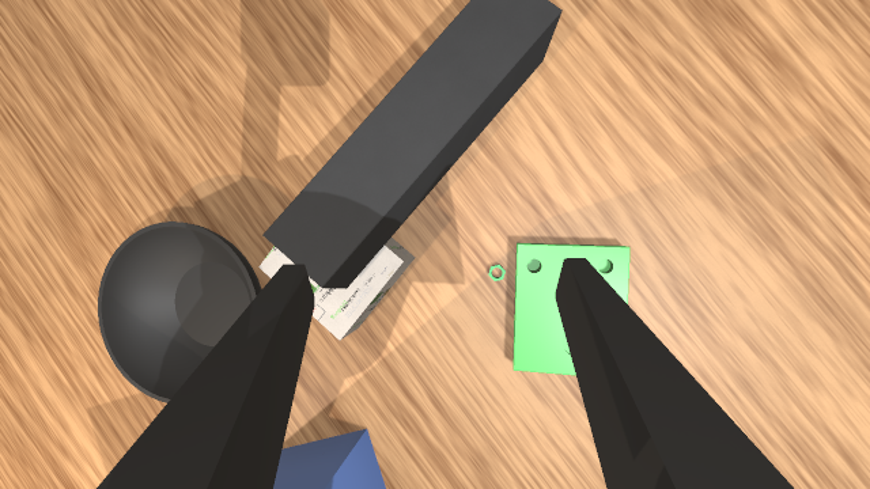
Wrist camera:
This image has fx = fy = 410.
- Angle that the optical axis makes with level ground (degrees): 79
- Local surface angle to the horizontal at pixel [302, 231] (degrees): 12
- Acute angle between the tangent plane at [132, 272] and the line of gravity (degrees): 33
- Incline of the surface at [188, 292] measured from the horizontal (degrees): 0
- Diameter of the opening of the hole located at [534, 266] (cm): 0.9
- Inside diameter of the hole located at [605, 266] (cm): 0.9
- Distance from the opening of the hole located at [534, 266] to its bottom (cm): 1.5
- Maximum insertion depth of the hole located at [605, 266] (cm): 0.7
